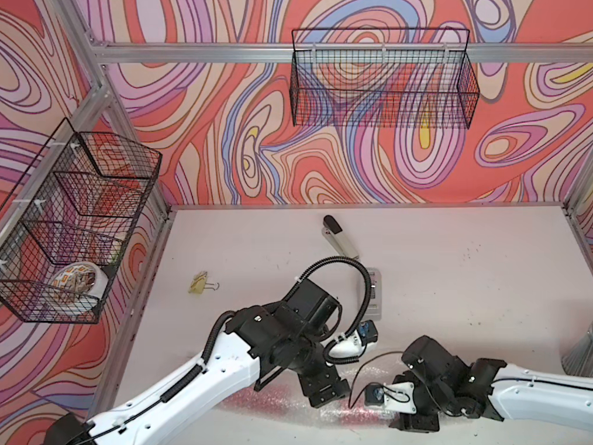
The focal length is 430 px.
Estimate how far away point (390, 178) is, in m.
1.200
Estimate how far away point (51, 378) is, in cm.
81.0
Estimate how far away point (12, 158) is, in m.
0.714
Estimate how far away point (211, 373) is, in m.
0.490
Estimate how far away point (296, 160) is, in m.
1.149
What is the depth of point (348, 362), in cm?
63.0
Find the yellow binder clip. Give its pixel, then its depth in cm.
(197, 286), 103.5 cm
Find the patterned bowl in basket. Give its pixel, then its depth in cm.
(80, 286), 73.3 cm
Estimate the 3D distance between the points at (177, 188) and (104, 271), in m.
0.522
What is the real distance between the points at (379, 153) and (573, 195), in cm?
57.5
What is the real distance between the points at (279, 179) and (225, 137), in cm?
18.1
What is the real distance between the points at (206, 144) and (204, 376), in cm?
77.7
